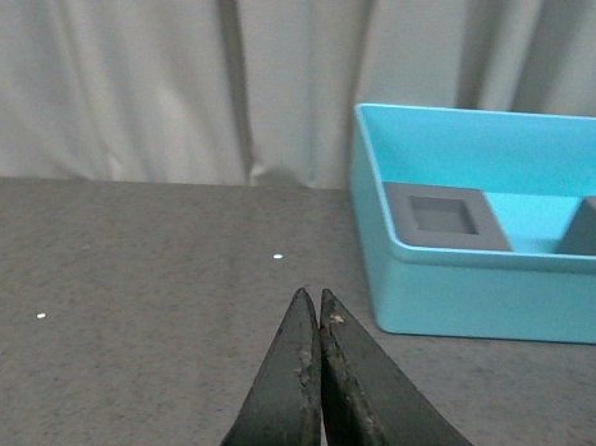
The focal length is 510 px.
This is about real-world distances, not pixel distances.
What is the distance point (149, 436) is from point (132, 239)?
0.719 feet

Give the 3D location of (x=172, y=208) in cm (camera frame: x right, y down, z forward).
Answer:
(-13.9, -1.6, 55.6)

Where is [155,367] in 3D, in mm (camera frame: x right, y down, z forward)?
(-110, 111, 387)

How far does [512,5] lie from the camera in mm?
505

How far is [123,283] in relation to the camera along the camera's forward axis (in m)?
0.457

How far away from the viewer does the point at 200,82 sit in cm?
52.0

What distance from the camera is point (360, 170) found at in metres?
0.524

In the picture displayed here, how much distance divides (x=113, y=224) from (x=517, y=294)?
0.385 m

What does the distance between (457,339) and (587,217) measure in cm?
16.6

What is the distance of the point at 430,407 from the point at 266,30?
0.456 metres

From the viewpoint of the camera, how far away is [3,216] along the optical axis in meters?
0.519

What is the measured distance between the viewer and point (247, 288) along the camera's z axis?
0.466 metres

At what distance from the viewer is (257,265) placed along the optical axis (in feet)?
1.618

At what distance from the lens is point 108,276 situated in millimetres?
462

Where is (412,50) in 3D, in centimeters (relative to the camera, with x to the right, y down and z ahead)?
(11.4, -17.3, 51.9)

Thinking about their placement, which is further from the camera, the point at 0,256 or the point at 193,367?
the point at 0,256

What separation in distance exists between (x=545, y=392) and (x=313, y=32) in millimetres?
375

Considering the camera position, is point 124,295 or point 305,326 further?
point 124,295

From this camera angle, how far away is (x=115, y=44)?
50.1 cm

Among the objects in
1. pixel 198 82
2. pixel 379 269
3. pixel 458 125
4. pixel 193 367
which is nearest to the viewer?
pixel 193 367

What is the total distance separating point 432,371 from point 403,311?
0.051 m

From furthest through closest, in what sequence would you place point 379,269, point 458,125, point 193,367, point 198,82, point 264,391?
point 458,125 > point 198,82 > point 379,269 > point 193,367 > point 264,391

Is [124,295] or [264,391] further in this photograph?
[124,295]
